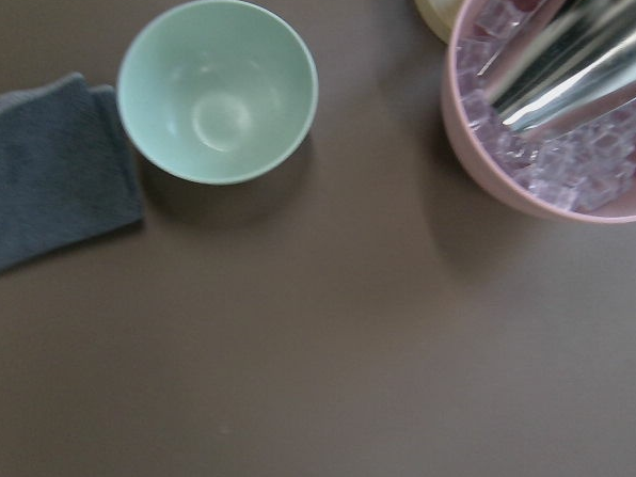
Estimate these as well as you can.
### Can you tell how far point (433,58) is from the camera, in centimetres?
Estimated at 41.8 centimetres.

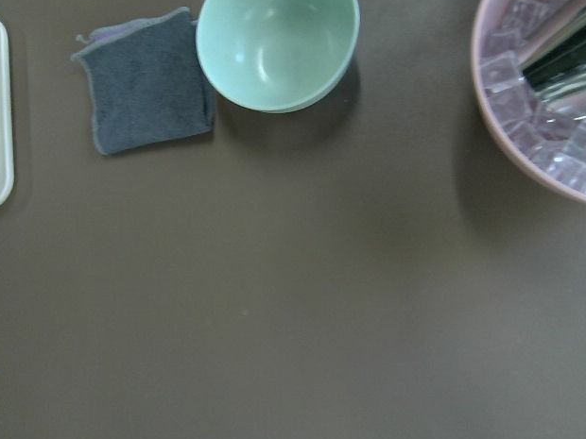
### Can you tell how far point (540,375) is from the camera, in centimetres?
Estimated at 33.9 centimetres.

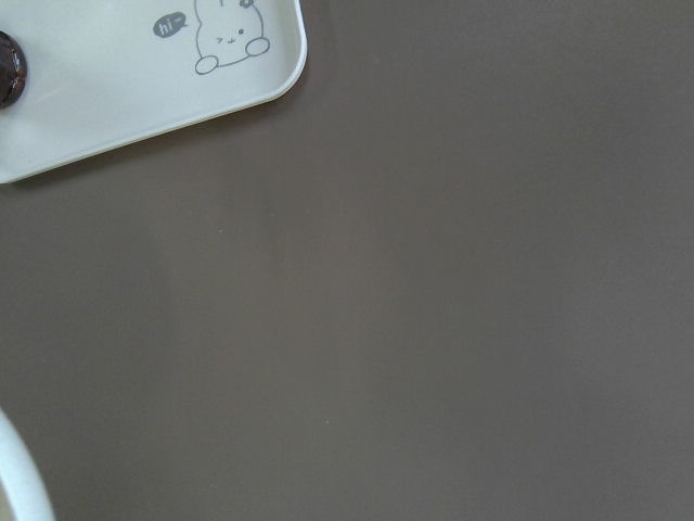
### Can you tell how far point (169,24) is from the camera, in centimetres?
Estimated at 36.9 centimetres.

